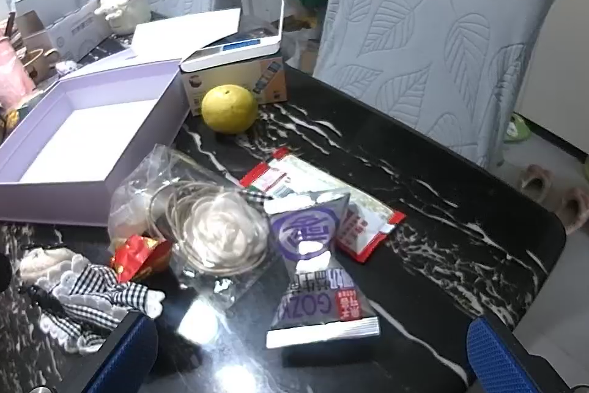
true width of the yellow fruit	0.058 meters.
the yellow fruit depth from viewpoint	0.359 meters.
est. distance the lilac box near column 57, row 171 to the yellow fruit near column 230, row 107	0.236 meters.
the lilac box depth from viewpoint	0.380 meters.
